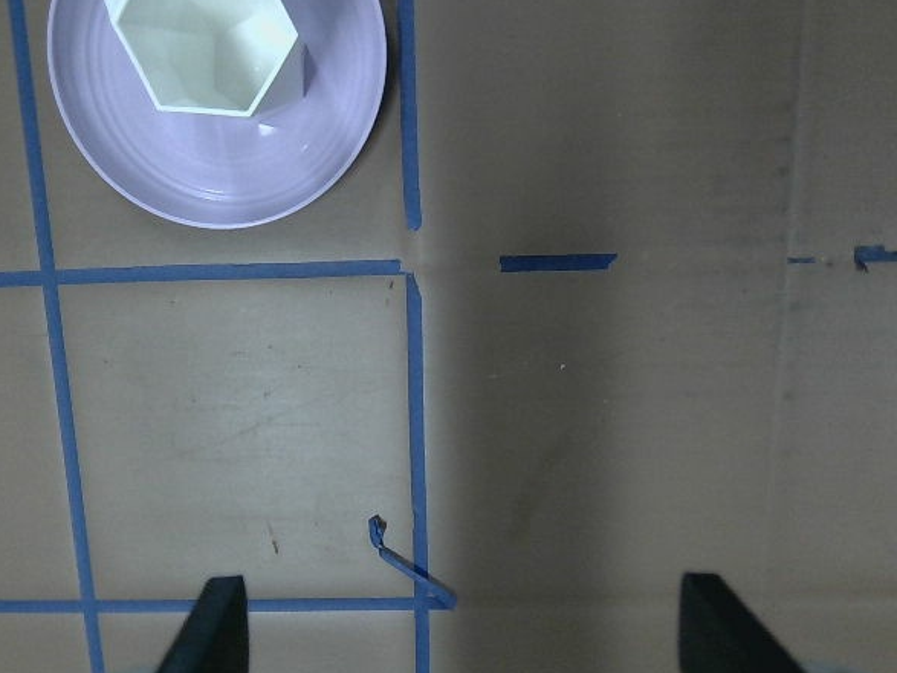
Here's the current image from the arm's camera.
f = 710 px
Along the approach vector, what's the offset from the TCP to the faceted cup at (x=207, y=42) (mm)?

287 mm from the fingertips.

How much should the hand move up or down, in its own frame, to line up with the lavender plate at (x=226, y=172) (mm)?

It's 124 mm up in the gripper's frame.

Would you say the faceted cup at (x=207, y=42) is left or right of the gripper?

Left for the faceted cup at (x=207, y=42).

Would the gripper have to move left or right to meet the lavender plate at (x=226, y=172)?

Should be left.

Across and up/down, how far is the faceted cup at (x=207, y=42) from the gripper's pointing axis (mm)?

You'd move 136 mm left and 200 mm up.

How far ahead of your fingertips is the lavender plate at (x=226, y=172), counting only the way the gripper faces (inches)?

The lavender plate at (x=226, y=172): 11.7 in.

